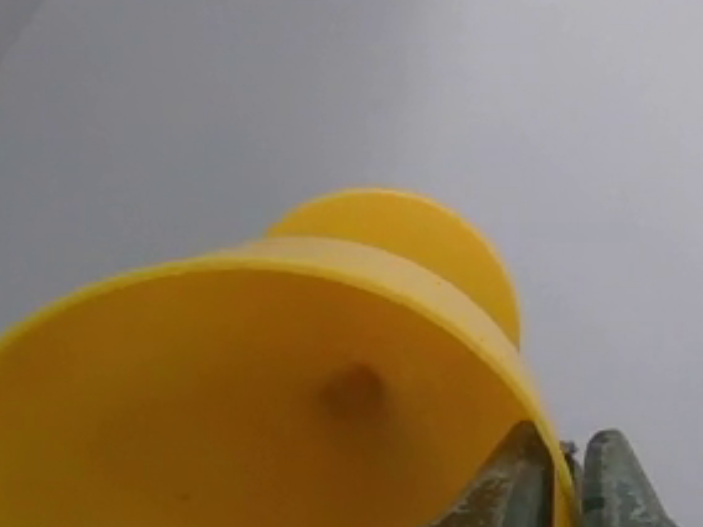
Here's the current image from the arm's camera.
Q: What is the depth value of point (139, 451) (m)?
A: Approximately 0.177 metres
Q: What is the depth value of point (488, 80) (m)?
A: Approximately 0.756 metres
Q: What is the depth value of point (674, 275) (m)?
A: Approximately 0.697 metres
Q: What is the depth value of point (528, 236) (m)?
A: Approximately 0.730 metres
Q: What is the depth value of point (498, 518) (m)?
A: Approximately 0.108 metres
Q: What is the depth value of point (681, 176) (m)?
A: Approximately 0.707 metres
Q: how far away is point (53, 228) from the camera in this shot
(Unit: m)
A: Approximately 0.825 metres
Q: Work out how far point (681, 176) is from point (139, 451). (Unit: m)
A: Approximately 0.596 metres
